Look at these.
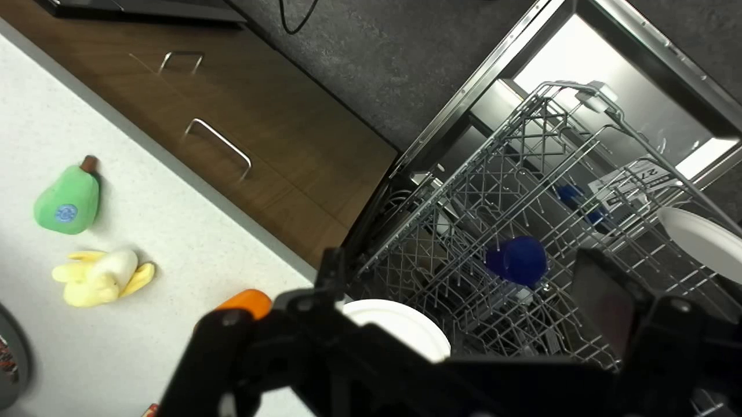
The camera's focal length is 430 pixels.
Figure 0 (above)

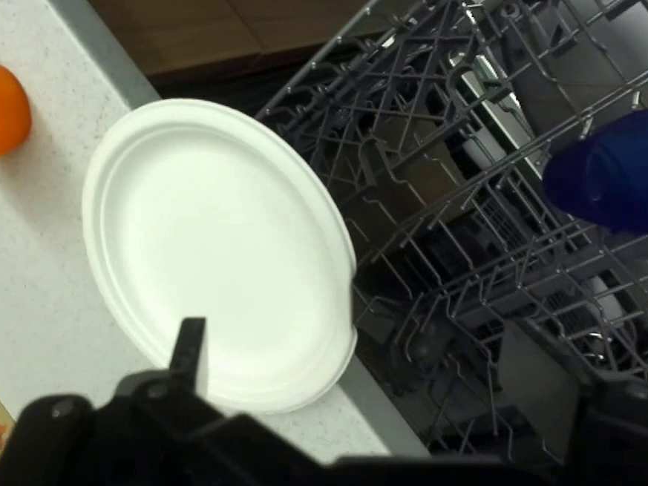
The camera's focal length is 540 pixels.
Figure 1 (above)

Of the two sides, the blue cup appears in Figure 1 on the right.
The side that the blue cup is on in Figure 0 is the right.
